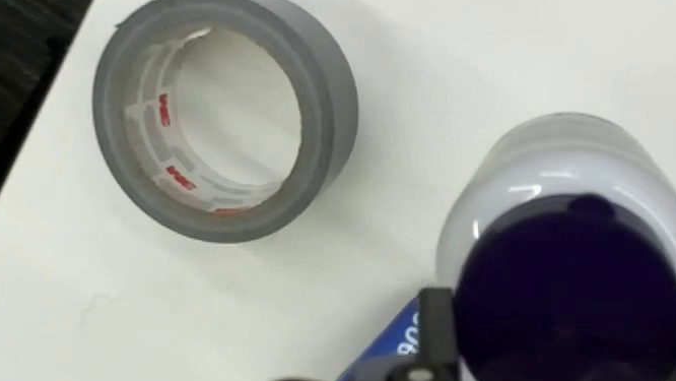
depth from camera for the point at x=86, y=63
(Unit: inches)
14.8

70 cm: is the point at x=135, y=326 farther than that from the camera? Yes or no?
No.

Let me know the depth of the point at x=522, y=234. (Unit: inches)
5.7

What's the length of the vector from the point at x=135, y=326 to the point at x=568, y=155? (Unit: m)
0.295

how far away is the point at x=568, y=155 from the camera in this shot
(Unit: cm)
16.6

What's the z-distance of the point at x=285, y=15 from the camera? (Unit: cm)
31.0

